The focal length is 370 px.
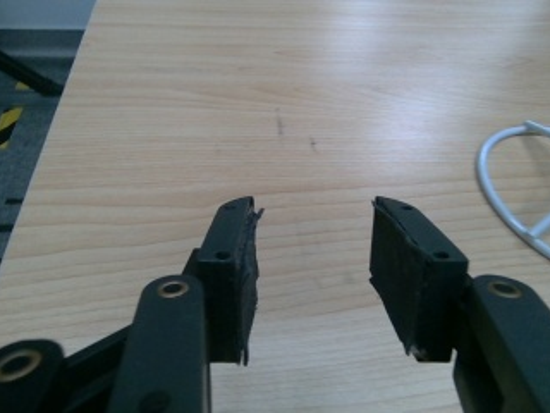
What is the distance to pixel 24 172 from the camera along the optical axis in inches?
41.86

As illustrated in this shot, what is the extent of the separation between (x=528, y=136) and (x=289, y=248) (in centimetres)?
21.2

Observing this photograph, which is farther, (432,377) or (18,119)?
(18,119)

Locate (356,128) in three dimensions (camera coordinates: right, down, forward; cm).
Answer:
(5.8, -5.6, 26.5)

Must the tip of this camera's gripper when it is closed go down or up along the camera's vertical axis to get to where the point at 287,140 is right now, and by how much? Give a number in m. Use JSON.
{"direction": "up", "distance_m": 0.052}

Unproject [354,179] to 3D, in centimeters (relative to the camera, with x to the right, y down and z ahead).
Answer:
(4.9, -1.7, 23.2)

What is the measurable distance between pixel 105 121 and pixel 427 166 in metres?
0.215

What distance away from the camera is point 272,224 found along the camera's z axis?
205 mm

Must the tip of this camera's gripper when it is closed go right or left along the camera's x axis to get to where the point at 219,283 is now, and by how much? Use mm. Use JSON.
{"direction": "left", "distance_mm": 21}

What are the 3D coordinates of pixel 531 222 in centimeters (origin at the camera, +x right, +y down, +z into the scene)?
(15.4, 1.0, 22.2)

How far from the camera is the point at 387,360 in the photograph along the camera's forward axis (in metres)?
0.163

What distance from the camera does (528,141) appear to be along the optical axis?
27.3 centimetres

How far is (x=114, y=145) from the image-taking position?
0.234 m

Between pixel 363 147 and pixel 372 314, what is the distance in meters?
0.119

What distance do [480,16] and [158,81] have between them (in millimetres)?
363

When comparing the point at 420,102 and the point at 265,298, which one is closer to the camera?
the point at 265,298

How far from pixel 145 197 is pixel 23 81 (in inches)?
49.37

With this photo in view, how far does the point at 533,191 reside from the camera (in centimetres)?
23.9

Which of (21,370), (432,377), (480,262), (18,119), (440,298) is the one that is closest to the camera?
(21,370)

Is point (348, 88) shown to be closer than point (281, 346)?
No

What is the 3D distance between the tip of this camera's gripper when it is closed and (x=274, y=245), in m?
0.084

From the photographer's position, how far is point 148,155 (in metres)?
0.230

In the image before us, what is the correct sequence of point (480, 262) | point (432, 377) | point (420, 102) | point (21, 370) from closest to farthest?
point (21, 370) < point (432, 377) < point (480, 262) < point (420, 102)

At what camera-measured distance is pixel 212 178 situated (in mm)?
222

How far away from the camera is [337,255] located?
0.641 feet

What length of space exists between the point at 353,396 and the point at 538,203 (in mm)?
175

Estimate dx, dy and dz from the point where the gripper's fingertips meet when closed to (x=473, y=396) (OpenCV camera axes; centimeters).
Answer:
(2.6, 2.7, -4.7)
